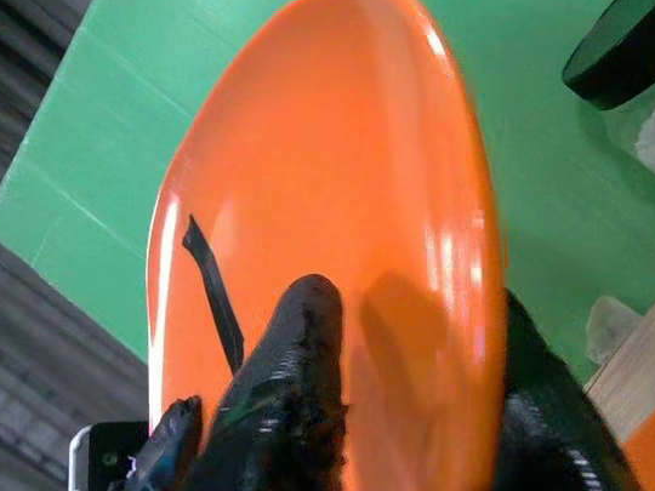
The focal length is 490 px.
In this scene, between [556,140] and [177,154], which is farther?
[556,140]

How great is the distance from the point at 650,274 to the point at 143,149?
0.392m

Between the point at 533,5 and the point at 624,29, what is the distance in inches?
4.55

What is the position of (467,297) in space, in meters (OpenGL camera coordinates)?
(0.019, -0.007, -0.065)

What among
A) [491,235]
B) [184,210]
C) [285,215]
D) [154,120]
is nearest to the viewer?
[491,235]

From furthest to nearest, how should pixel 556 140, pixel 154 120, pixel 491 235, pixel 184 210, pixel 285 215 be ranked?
pixel 154 120 → pixel 556 140 → pixel 184 210 → pixel 285 215 → pixel 491 235

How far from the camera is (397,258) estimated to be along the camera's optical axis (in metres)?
0.105

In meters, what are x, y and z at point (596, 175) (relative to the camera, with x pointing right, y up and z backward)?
(0.182, 0.048, -0.324)

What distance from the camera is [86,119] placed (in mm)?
412

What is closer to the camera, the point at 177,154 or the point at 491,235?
the point at 491,235

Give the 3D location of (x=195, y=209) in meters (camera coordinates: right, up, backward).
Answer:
(-0.061, 0.017, -0.232)

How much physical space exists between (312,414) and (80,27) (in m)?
0.433

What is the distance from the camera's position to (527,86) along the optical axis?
1.064 ft

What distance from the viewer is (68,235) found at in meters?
0.438

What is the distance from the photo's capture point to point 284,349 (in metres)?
0.071

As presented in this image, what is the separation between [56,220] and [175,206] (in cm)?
24.4

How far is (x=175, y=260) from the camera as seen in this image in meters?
0.248

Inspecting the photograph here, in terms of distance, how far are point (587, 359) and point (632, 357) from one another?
3.7 centimetres

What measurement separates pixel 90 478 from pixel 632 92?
1.128 ft

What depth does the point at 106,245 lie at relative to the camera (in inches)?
16.98

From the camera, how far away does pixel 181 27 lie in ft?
1.242

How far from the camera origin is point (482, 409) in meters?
0.060

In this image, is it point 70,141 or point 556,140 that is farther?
point 70,141
